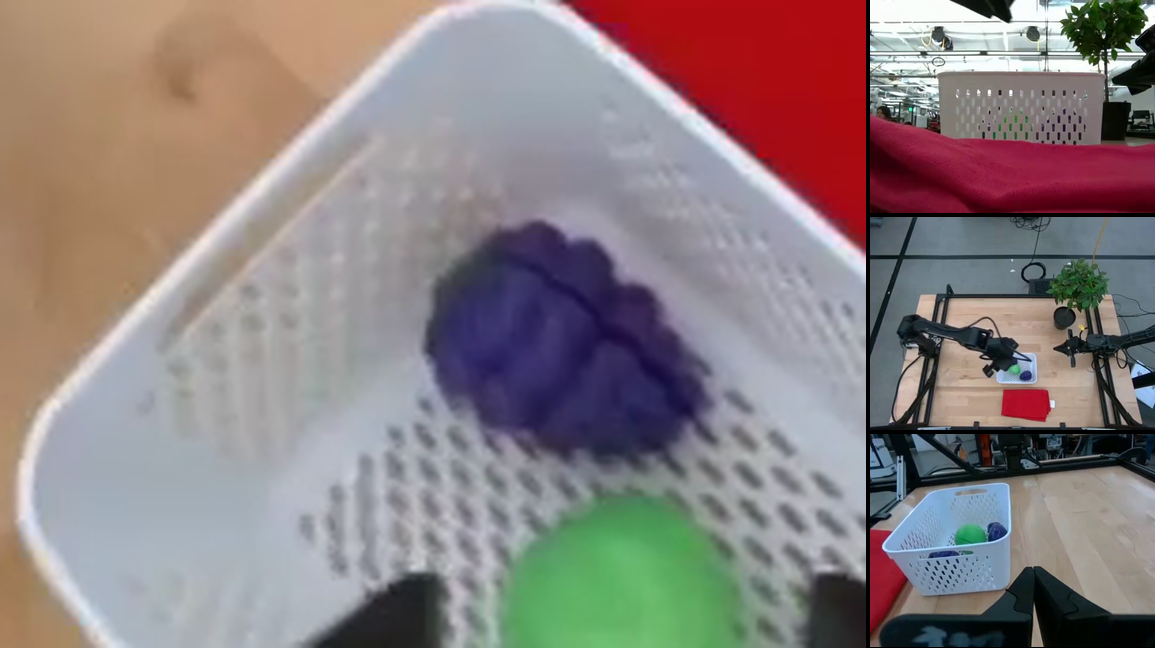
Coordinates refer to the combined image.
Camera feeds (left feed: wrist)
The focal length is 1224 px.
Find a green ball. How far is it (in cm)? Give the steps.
Pixel: (631, 624)
Edge pixels: (499, 627), (747, 627)
Apparent span = 747 − 499 = 248 px
Actual span ≈ 5.1 cm
Distance = focal length × actual span / apparent span = 1224 × 5.1 / 248 = 25.2 cm
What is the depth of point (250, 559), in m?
0.286
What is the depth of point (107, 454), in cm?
25.0
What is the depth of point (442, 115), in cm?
25.1
